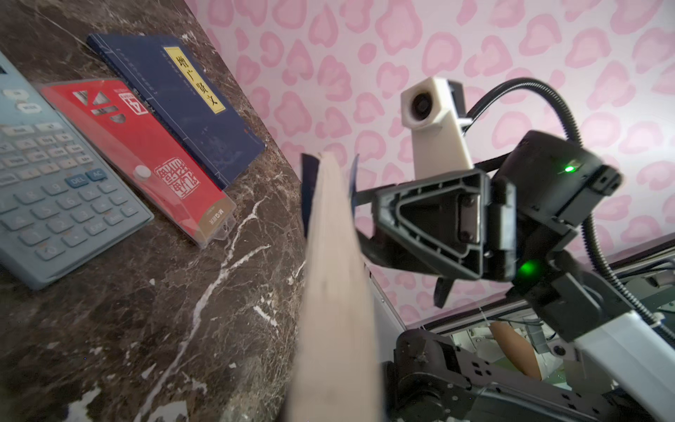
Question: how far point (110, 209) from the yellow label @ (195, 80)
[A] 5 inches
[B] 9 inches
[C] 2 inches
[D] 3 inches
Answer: B

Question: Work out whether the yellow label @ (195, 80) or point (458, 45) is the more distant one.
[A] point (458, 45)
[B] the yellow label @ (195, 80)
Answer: A

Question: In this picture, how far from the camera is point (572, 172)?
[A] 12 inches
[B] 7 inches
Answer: B

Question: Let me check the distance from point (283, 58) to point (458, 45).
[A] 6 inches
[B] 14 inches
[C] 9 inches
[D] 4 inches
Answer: B

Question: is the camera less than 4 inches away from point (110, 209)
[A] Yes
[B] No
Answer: B

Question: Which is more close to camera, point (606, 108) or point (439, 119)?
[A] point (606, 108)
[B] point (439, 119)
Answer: B

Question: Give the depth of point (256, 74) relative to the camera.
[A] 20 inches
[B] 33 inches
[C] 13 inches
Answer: A

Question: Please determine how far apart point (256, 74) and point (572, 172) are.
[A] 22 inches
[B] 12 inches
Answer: A

